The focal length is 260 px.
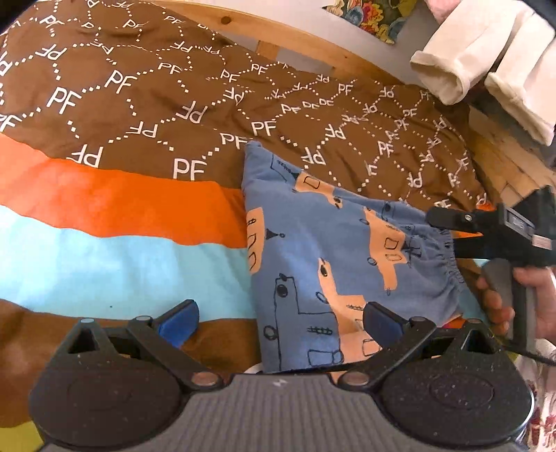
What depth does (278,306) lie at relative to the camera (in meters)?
0.146

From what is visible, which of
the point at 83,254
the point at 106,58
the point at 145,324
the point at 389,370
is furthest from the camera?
the point at 106,58

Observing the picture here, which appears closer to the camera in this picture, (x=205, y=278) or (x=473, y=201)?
(x=205, y=278)

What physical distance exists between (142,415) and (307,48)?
618mm

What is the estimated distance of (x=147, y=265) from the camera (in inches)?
5.84

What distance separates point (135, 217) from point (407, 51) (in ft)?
2.654

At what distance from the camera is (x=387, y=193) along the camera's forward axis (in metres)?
0.343

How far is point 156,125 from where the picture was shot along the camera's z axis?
0.765 feet

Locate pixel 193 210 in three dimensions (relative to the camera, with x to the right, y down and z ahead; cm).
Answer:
(-7.1, -2.4, 20.0)

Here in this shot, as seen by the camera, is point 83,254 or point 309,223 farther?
point 309,223

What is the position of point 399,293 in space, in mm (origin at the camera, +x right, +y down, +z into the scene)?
(95, 43, 189)

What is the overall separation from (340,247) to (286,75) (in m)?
0.414

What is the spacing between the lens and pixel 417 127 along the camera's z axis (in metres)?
0.434

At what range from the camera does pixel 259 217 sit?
0.606 feet

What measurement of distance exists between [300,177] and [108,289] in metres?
0.194

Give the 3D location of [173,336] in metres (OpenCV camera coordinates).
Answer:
(-0.049, 0.043, 0.103)

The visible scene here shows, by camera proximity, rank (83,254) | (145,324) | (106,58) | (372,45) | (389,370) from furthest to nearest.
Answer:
(372,45)
(106,58)
(83,254)
(145,324)
(389,370)

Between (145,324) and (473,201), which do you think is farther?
(473,201)

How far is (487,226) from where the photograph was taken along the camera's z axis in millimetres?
171

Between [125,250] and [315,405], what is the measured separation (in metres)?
0.151

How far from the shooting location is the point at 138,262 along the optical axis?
0.481 ft

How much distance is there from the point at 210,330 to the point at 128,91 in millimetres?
256

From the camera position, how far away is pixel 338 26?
1.525 feet
